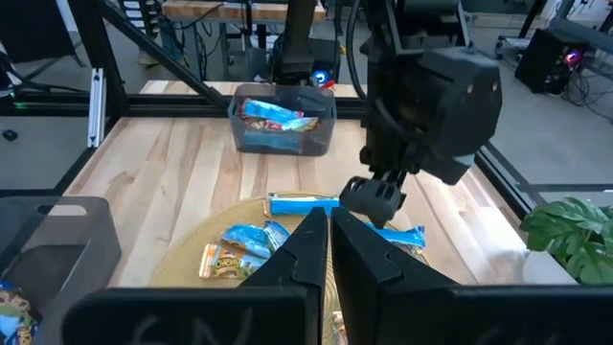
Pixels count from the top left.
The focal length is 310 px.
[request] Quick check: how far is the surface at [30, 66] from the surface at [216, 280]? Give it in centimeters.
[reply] 359.8
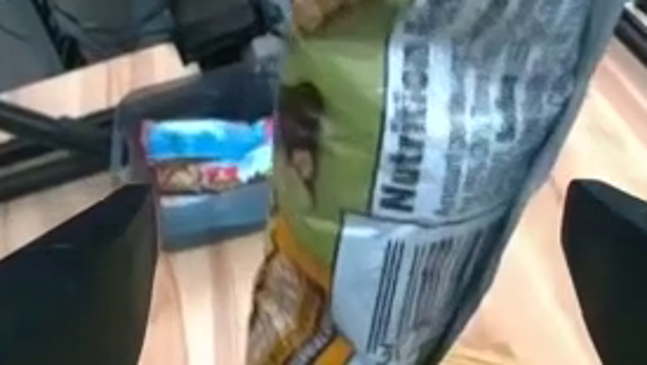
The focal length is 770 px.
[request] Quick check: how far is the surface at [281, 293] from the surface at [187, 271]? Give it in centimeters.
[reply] 55.7
